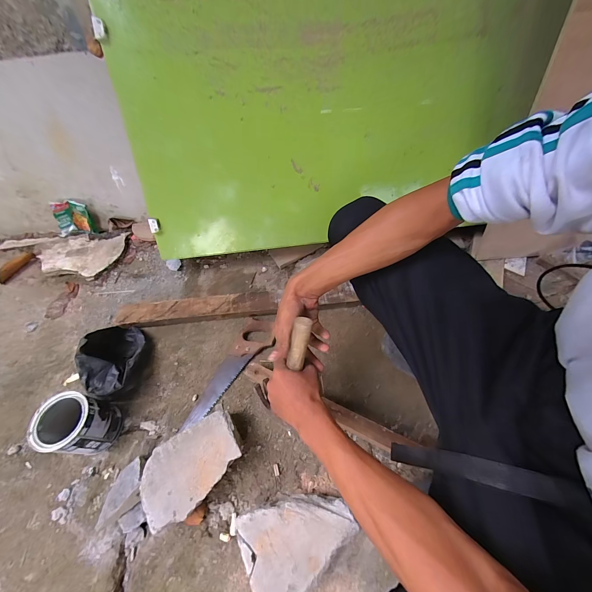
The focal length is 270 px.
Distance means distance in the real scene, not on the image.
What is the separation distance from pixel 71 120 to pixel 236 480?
1048mm

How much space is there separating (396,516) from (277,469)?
38.3 cm

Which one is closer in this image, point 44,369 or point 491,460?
point 491,460

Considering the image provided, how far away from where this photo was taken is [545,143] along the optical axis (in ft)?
0.813

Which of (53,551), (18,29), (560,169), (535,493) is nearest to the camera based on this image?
(560,169)

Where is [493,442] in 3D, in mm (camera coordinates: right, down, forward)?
(221, 164, 302)

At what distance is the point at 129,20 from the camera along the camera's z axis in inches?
22.45

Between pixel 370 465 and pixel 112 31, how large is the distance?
3.052 feet

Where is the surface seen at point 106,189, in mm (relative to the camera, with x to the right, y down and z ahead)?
(-623, -353, 892)

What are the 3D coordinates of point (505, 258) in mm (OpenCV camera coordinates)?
(644, -115, 830)

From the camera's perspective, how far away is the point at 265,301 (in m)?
0.750

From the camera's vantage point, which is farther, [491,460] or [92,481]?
[92,481]

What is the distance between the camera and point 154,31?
58.2 centimetres

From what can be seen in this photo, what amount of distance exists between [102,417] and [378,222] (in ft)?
2.228

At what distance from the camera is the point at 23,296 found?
0.850m

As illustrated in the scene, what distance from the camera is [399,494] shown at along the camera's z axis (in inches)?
10.95

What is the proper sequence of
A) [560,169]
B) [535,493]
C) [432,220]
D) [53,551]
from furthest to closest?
[53,551] > [432,220] > [535,493] > [560,169]

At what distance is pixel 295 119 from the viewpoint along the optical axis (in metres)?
0.699

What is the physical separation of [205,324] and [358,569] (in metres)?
0.626

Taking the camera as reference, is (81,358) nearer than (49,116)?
Yes

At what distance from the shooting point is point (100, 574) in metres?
0.511

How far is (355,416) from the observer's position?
0.582 m

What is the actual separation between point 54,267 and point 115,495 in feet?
2.373
